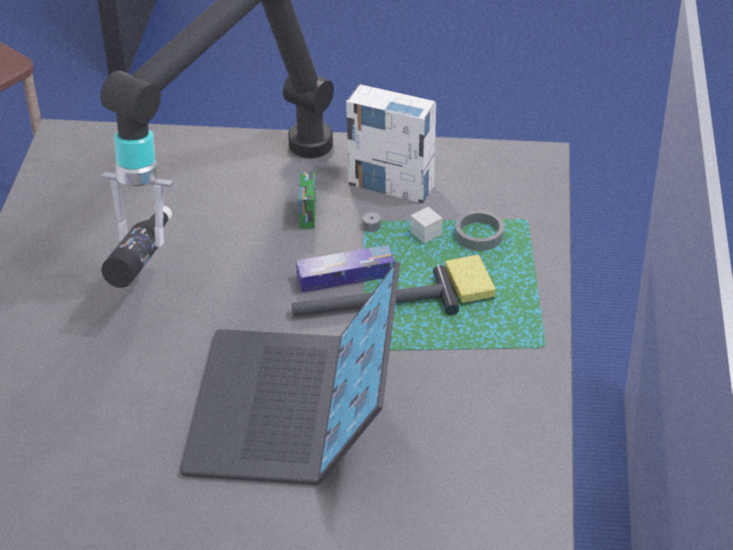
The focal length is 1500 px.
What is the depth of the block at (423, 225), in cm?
295.6
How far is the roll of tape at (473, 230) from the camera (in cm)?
284.4
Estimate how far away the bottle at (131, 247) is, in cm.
263.6
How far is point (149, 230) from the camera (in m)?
2.70
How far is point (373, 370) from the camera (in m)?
2.37
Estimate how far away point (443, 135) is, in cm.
436.7
